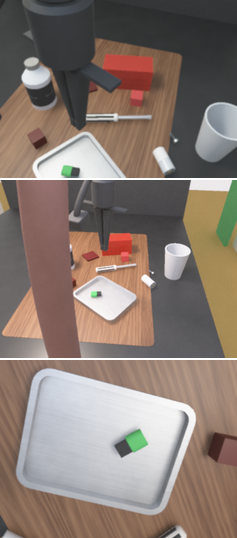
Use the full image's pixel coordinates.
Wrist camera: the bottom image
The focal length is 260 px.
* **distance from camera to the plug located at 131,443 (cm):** 29
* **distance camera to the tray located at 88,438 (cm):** 30
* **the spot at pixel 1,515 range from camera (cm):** 33
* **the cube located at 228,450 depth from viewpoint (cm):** 29
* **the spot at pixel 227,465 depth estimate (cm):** 32
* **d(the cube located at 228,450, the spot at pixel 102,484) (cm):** 15
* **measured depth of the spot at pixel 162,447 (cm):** 31
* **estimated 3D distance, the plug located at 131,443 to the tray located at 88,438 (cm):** 5
